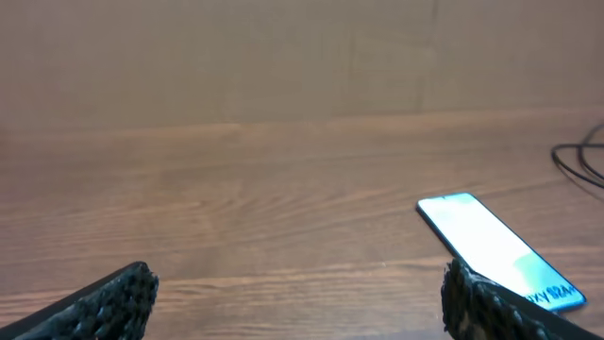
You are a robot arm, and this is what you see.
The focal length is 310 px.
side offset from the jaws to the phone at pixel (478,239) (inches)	right 7
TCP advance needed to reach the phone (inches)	7
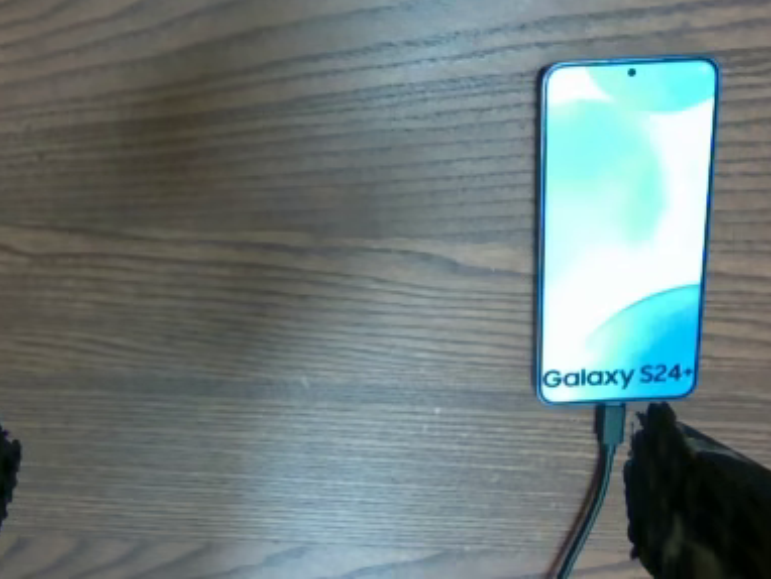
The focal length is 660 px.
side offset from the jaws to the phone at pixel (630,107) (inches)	right 5
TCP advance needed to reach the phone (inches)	8
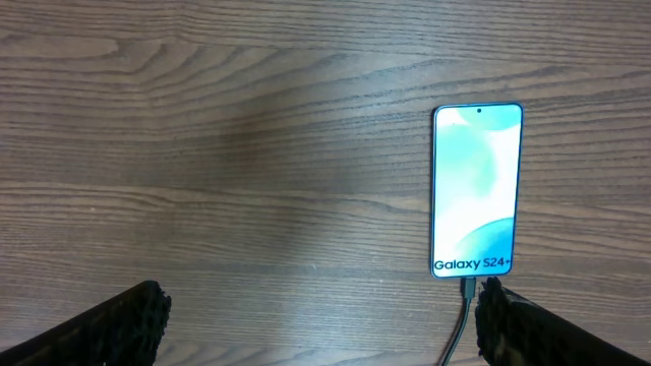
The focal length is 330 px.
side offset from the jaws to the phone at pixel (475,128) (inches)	right 5
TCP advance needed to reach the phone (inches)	8
